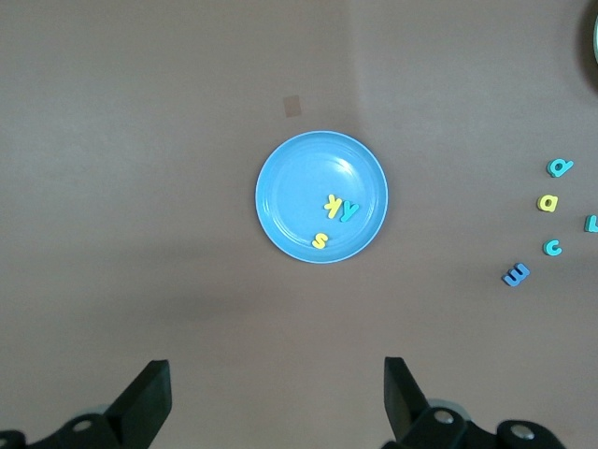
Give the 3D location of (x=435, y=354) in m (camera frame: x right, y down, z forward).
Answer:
(0.223, 0.210, 0.600)

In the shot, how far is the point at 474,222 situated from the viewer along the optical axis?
566 mm

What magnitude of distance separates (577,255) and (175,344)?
67.0cm

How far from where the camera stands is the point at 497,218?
1.853ft

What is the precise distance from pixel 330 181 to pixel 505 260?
308 mm

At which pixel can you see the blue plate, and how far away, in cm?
[299,186], 55.6 cm

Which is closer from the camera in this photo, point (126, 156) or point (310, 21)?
point (310, 21)

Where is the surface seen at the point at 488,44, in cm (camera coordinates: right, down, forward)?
(27.3, -27.0, 52.7)

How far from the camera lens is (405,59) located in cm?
53.2

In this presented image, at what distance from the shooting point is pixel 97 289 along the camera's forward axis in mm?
595

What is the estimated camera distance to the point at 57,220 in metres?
0.579

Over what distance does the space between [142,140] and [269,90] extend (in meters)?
0.211

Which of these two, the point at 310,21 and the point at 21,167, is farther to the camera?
the point at 21,167

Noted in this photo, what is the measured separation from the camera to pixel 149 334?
60.4 centimetres

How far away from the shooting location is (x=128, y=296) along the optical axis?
0.595 metres

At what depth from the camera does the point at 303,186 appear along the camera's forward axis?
0.556 metres

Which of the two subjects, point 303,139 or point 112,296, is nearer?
point 303,139

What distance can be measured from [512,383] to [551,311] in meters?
0.138
